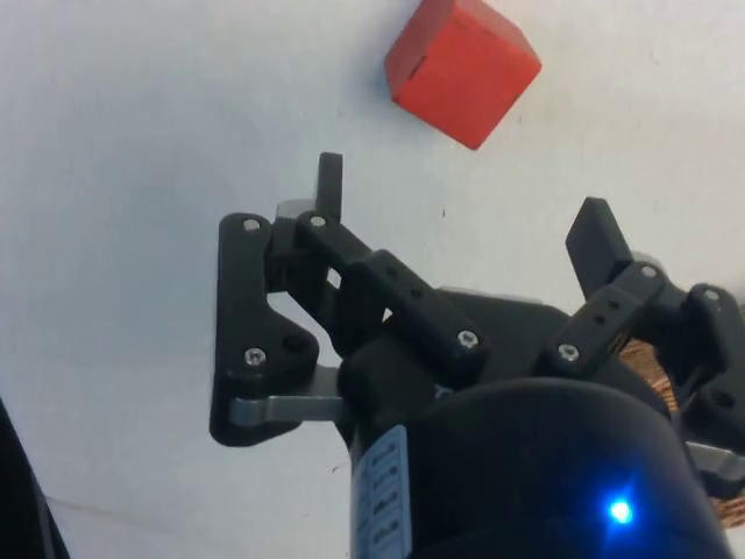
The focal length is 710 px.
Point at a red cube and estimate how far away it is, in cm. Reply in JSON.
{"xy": [461, 64], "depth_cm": 30.7}
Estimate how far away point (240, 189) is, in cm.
39.9
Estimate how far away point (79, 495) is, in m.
0.570
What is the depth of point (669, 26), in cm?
35.2
